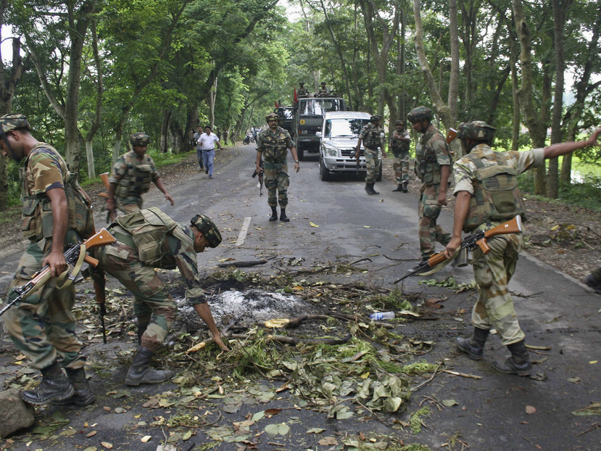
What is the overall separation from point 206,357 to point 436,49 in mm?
24991

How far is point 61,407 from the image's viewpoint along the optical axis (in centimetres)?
359

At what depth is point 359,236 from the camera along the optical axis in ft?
29.6

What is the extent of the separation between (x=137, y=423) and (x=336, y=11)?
32166 mm

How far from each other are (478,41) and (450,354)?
2445 cm

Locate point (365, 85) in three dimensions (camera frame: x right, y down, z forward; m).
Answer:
(4.70, -10.07, 37.80)

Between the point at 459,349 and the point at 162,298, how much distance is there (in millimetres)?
2487

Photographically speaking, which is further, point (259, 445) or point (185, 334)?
point (185, 334)

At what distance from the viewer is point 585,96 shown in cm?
1778

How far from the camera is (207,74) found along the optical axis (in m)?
30.3

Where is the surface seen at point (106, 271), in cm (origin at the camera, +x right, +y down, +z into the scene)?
(-147, 35, 393)

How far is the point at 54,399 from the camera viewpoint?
3.51 meters

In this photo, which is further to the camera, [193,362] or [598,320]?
[598,320]

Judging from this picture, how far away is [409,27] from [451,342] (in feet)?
91.0

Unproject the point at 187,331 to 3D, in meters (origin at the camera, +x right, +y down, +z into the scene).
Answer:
(-1.05, 0.98, 4.81)

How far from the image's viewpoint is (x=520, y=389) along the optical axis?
12.5ft

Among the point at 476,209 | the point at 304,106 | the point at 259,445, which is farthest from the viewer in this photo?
the point at 304,106

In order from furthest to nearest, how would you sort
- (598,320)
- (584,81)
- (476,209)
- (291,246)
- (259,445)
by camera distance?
(584,81) → (291,246) → (598,320) → (476,209) → (259,445)

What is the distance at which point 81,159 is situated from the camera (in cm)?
3274

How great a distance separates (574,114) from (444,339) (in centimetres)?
1614

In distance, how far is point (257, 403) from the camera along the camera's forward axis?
364 cm

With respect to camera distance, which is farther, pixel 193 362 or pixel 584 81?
pixel 584 81

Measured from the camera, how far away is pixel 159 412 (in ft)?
11.5
